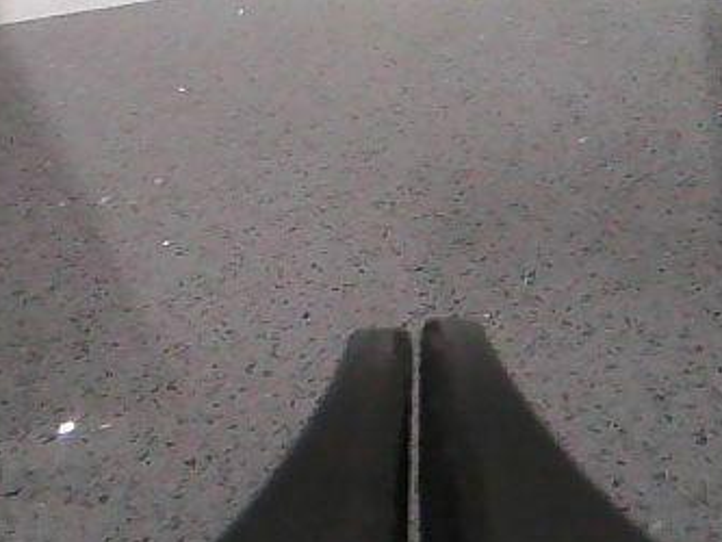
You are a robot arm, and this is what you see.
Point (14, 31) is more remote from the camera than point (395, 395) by 0.507 meters.
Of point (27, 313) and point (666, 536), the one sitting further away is point (27, 313).
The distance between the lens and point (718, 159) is 0.344 meters.
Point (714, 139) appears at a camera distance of 0.356 meters.
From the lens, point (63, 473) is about 0.274 meters away.
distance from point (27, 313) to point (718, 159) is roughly 0.225 meters
